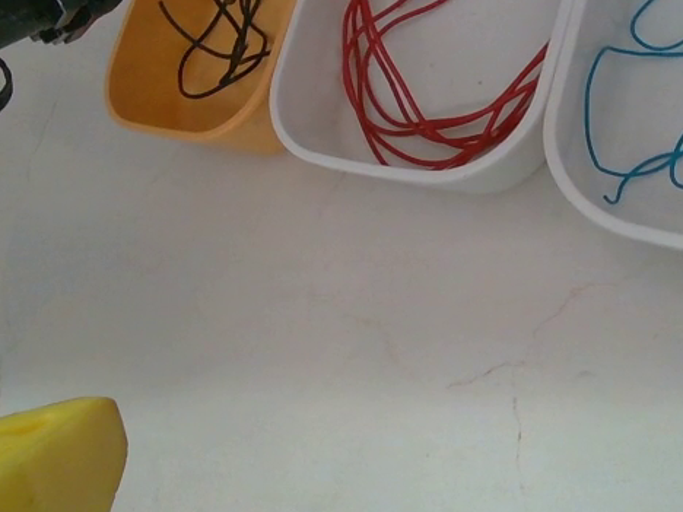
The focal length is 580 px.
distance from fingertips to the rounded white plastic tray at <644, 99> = 0.25 m
